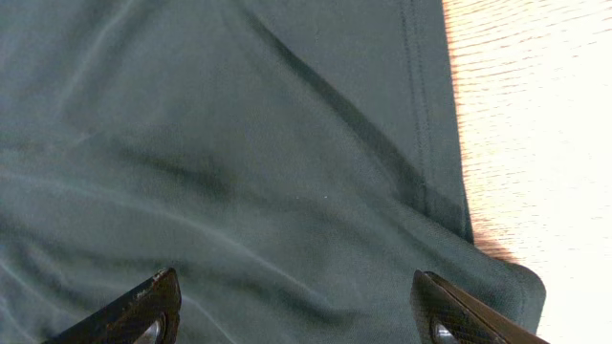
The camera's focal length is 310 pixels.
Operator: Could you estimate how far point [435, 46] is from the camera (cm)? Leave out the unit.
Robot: 16
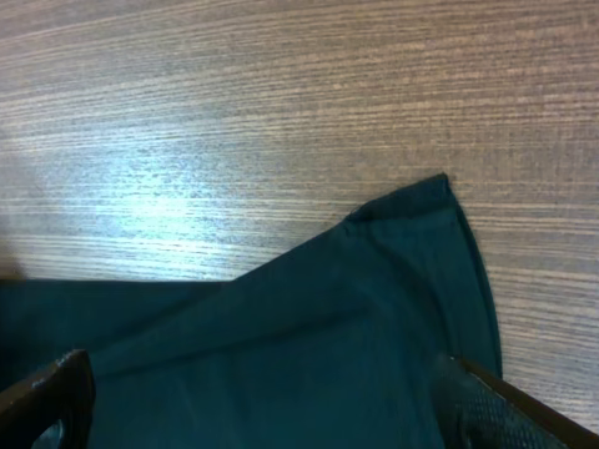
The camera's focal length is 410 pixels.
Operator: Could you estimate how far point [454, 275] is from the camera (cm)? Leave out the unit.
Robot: 18
